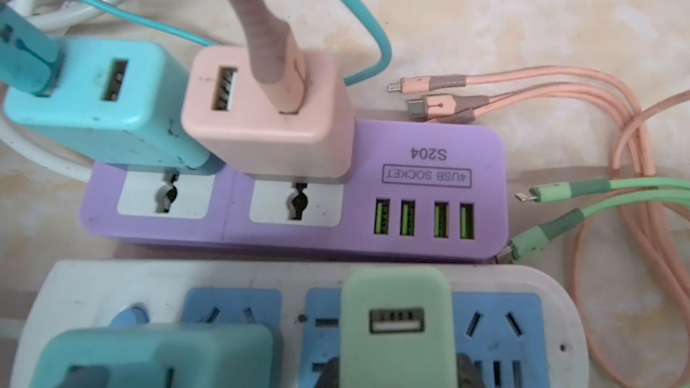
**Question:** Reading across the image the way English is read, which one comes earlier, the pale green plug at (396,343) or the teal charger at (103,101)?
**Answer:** the teal charger

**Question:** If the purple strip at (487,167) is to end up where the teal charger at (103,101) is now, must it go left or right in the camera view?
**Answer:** left

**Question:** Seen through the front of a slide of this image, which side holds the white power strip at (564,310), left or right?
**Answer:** right

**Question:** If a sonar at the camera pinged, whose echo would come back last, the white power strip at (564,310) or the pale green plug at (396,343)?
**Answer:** the white power strip

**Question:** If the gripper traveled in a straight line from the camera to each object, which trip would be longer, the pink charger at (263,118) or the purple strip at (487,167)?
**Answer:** the purple strip

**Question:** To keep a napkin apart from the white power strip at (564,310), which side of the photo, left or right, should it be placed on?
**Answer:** left

